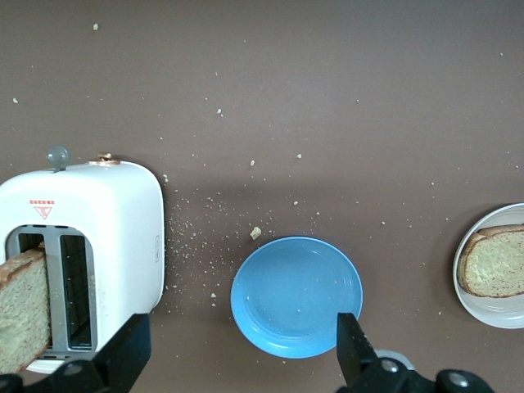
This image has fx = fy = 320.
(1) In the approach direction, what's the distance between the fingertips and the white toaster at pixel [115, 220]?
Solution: 16.1 centimeters along the approach axis.
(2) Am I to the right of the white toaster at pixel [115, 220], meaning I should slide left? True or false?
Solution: true
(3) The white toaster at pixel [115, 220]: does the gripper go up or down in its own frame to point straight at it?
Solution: You'd move up.
